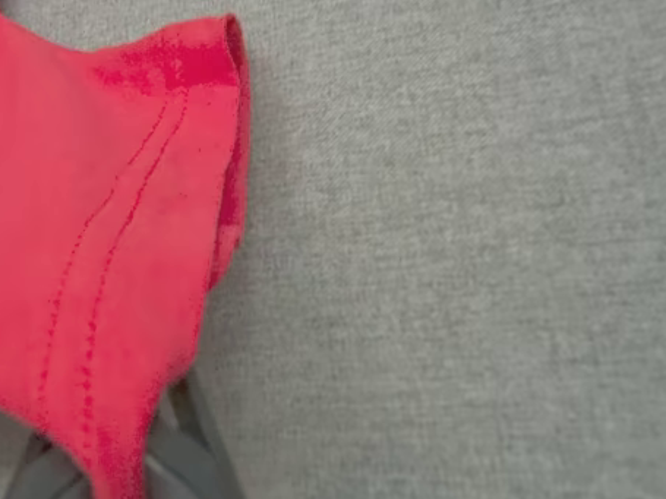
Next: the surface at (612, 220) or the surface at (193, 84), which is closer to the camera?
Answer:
The surface at (612, 220)
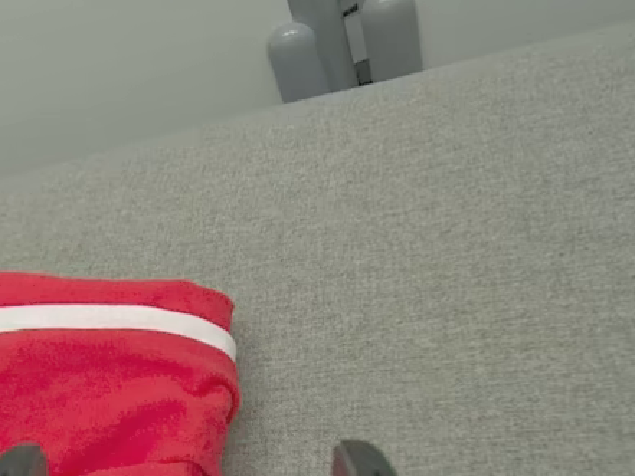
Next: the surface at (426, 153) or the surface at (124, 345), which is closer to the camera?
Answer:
The surface at (124, 345)
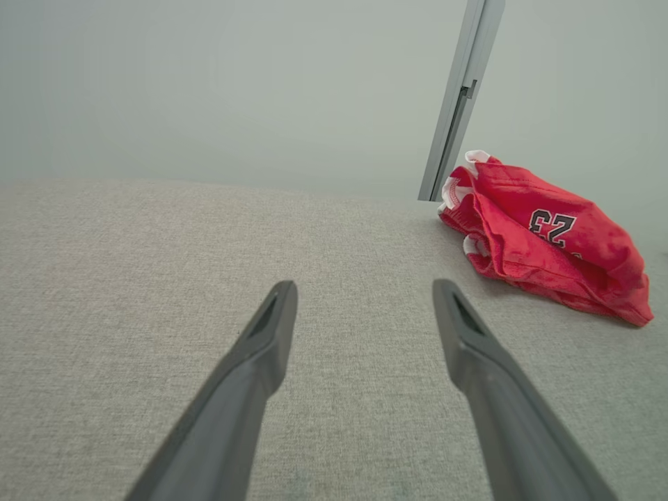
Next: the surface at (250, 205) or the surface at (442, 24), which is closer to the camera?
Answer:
The surface at (250, 205)
